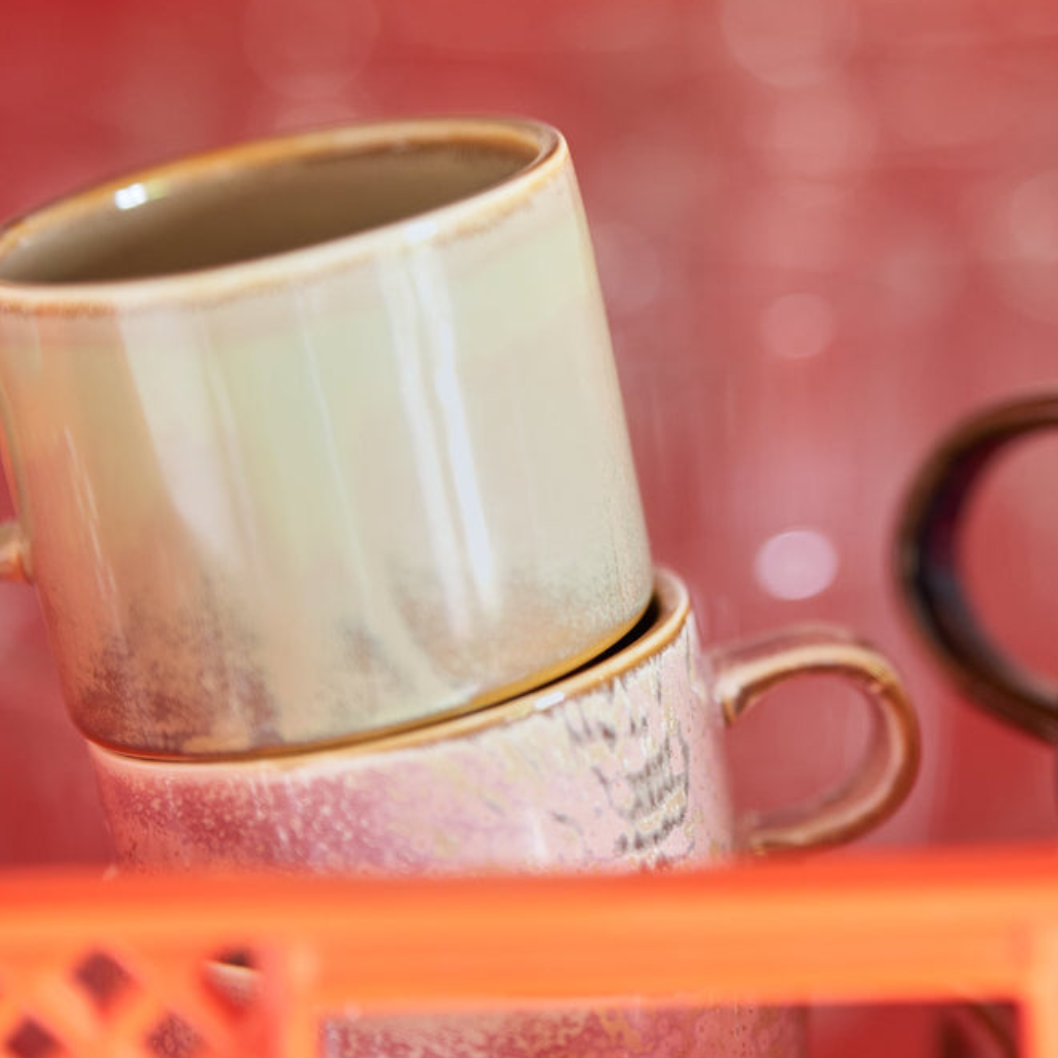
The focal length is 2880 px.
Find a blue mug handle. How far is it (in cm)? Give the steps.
Location: (945, 543)
Edges: (962, 692), (994, 405)
Size in pixels = sqrt((994 - 962)^2 + (692 - 405)^2) = 289 px
Real size ≈ 4.1 cm
Depth = focal length * real size / size in pixels = 2880 * 4.1 / 289 = 40.9 cm
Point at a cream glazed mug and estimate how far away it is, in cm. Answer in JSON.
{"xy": [285, 437], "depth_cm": 32.4}
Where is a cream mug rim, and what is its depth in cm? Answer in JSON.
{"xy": [271, 264], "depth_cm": 31.8}
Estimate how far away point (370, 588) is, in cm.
32.9
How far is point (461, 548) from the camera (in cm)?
33.1
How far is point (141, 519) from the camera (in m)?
0.328
